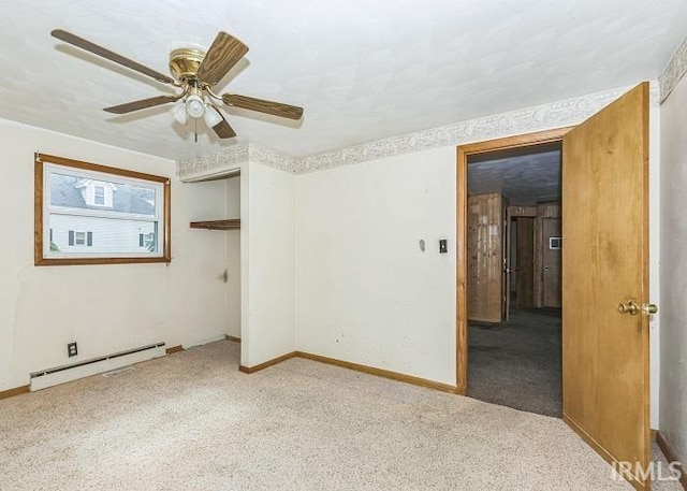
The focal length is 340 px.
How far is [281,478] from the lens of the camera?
5.80 ft

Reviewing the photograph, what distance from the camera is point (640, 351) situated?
1682 millimetres

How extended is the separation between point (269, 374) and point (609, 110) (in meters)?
3.31

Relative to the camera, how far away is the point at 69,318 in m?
3.14

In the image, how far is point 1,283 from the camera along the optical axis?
2.74m

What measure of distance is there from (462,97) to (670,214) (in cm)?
141

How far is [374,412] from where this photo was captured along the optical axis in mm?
2486

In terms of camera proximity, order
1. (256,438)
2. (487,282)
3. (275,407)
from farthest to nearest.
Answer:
(487,282), (275,407), (256,438)

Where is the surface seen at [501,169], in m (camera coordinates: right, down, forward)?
(2.04, -0.98, 4.31)

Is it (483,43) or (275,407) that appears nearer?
(483,43)

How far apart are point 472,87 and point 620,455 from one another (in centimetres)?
229

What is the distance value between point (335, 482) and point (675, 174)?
2488 millimetres

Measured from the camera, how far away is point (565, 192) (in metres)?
2.35

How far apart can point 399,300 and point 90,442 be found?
2458 mm

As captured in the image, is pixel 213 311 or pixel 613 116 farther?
pixel 213 311

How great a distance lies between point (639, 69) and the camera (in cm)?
198

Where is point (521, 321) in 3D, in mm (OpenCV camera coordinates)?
(3064, 1315, 5781)

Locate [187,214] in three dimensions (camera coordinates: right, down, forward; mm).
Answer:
(-1931, -385, 4145)

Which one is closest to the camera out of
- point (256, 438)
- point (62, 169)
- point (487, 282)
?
point (256, 438)

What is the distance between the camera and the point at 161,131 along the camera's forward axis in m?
2.98

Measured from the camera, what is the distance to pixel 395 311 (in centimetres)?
316

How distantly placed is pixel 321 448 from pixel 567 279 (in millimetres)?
1970
